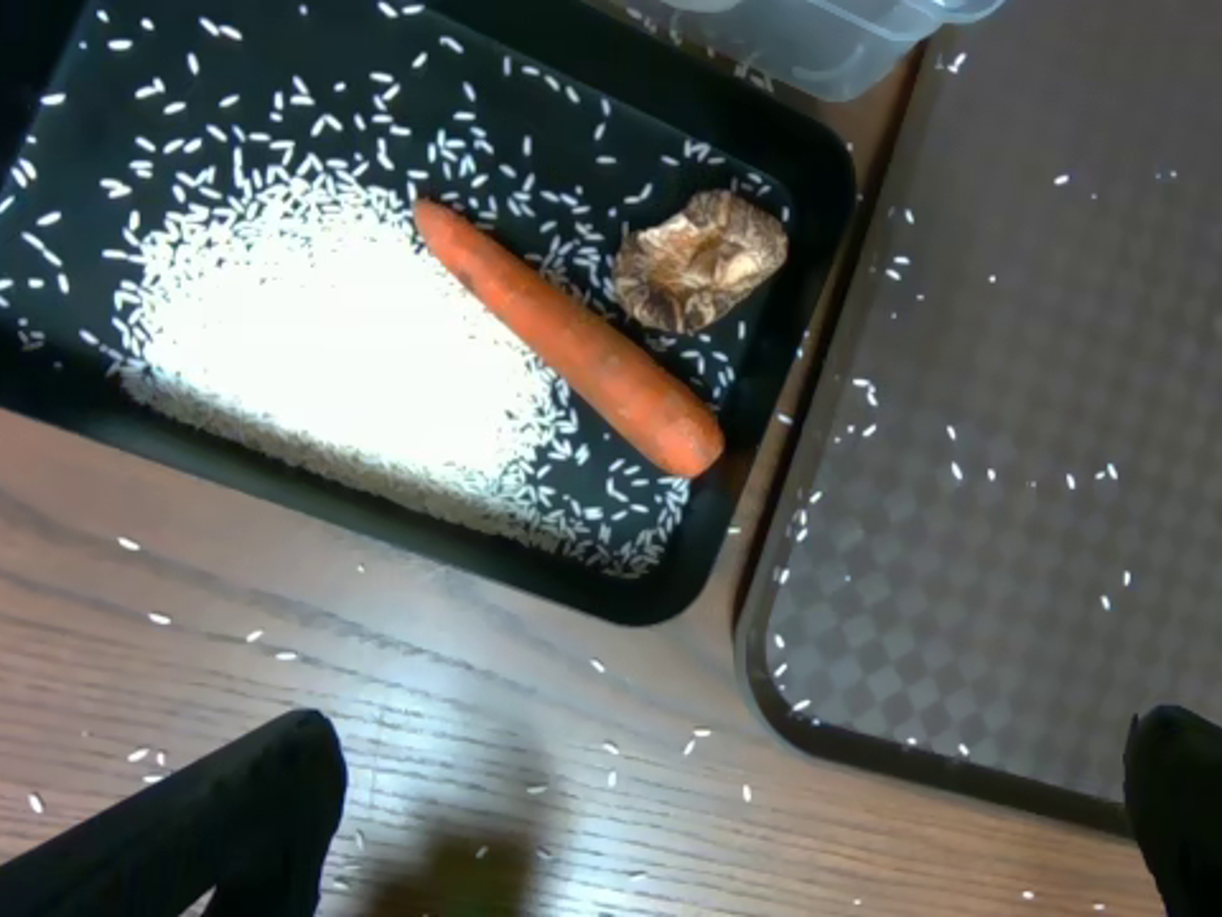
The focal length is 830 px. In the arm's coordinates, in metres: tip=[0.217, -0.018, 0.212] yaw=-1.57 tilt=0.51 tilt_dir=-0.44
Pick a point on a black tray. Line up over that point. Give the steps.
Black tray: pixel (3, 49)
Where the gripper would land: (594, 551)
Error right in the image ≈ -0.184 m
Error up in the image ≈ 0.160 m
Image right, in the arm's axes = (cos(yaw), sin(yaw)) = (cos(-1.57), sin(-1.57)) = (0.001, -1.000)
Image up, in the arm's axes = (-sin(yaw), cos(yaw)) = (1.000, 0.001)
Move = error right · image right + error up · image up = -0.184 · (0.001, -1.000) + 0.160 · (1.000, 0.001) = (0.160, 0.184) m
Goal = tip + move = (0.217, -0.018) + (0.160, 0.184) = (0.377, 0.166) m
Distance to move = √(0.160² + 0.184²) = 0.244 m
Lined up before the move (within 0.02 m)? 0.244 ≥ 0.02, so no
